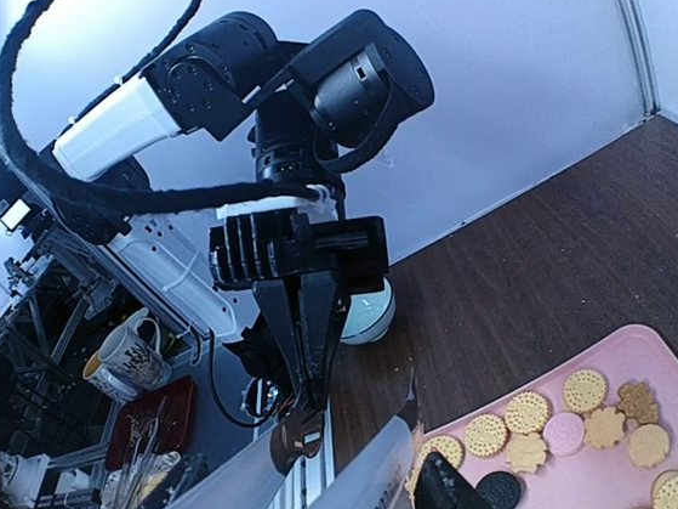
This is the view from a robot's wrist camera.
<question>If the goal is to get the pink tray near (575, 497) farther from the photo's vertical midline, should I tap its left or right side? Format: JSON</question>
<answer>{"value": "left"}</answer>
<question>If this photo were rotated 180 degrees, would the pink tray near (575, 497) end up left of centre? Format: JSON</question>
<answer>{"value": "yes"}</answer>
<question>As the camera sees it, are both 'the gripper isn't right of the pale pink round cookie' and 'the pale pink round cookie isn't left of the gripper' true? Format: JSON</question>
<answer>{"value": "yes"}</answer>
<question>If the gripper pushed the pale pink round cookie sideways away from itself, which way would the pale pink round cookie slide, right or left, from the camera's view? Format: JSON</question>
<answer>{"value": "right"}</answer>
